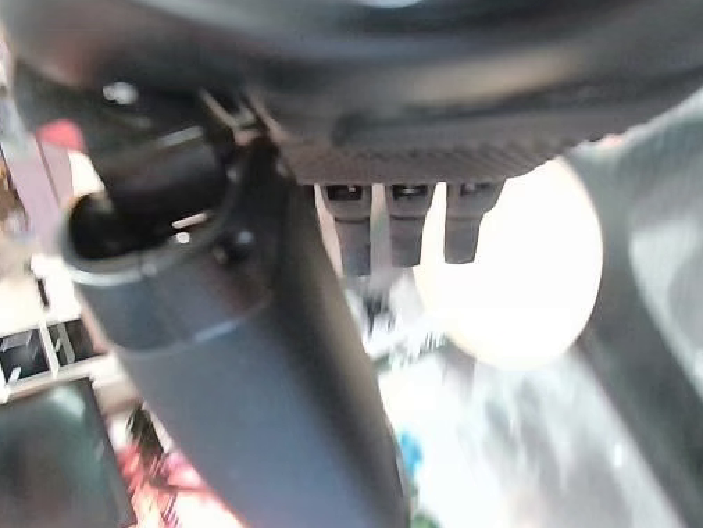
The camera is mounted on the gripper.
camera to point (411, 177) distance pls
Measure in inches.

Point (411, 177) sits about 3.1in away.

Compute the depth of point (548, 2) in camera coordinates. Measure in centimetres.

I'd estimate 4.8cm.

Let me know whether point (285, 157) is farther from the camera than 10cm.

Nope

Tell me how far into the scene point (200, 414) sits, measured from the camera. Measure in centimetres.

Depth: 6.3cm.

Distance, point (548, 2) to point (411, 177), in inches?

My estimate is 1.4in.

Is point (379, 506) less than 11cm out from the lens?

Yep

